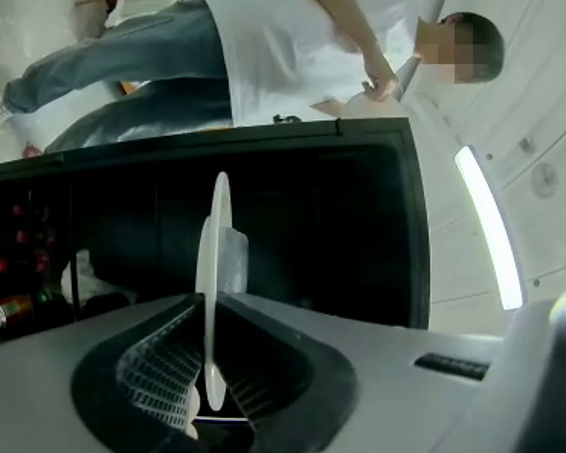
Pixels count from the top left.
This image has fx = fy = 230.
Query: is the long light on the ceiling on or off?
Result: switched on
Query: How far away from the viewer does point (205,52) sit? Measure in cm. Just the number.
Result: 32.5
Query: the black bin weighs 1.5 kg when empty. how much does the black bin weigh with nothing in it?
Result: it weighs 1.5 kg when empty.
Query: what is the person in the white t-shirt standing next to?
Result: they're standing next to the big black bin or box.
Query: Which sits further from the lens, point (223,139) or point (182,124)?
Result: point (182,124)
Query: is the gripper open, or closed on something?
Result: it's closed on a thin, pale object.
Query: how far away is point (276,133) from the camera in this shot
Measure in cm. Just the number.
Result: 26.4
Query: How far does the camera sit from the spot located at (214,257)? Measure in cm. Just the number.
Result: 10.4
